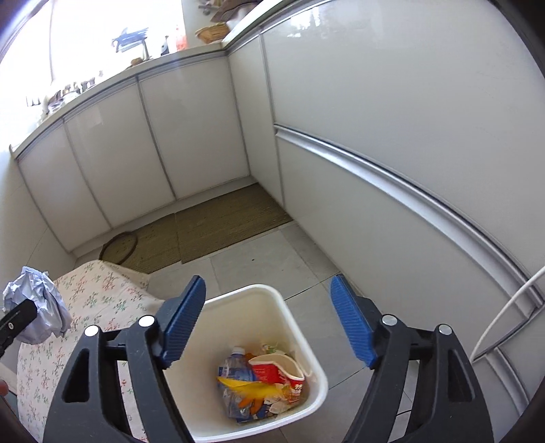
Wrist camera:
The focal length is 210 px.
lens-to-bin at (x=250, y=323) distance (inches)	14.6
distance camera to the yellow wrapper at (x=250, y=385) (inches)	13.1
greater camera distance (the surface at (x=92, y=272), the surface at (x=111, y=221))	surface at (x=111, y=221)
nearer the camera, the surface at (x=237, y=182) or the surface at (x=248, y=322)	surface at (x=248, y=322)
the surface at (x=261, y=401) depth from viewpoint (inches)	12.6
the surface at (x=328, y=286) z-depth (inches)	23.8
